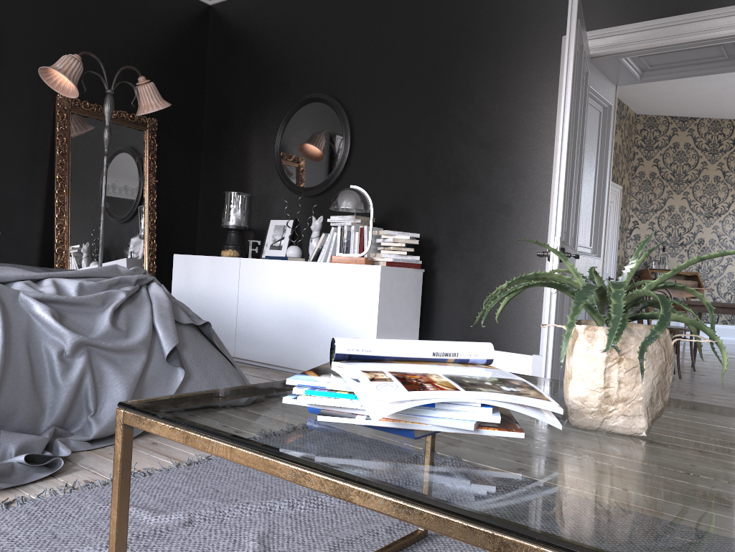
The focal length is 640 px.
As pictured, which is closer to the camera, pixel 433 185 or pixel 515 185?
pixel 515 185

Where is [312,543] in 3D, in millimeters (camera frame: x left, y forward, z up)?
(165, 1910, -764)

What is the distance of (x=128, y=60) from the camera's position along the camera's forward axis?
600 centimetres

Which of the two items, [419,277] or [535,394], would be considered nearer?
[535,394]

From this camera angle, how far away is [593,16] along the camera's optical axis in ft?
13.9

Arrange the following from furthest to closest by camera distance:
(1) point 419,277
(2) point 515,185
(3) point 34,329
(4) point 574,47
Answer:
(1) point 419,277 > (2) point 515,185 > (4) point 574,47 > (3) point 34,329

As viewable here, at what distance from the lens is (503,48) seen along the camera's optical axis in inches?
183

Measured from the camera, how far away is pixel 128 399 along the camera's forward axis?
2.91 metres

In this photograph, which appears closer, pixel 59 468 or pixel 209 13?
pixel 59 468

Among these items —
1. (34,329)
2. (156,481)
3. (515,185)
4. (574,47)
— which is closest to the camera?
(156,481)

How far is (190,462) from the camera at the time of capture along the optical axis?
2.60 m

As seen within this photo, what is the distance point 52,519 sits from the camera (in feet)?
6.44

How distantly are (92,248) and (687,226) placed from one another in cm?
977

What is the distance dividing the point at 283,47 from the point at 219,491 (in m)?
4.80

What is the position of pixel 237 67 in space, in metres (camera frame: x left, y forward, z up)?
(1.31, 6.42, 2.23)

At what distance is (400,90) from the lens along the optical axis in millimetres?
5194

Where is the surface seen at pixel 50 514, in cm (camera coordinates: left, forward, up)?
(100, 200, -71)

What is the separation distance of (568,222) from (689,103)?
8179mm

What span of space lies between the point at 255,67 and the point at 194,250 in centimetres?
197

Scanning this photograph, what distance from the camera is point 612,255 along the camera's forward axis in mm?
10486

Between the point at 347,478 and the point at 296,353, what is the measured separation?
415cm

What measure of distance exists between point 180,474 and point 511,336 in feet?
9.06

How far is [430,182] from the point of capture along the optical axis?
5.00 m
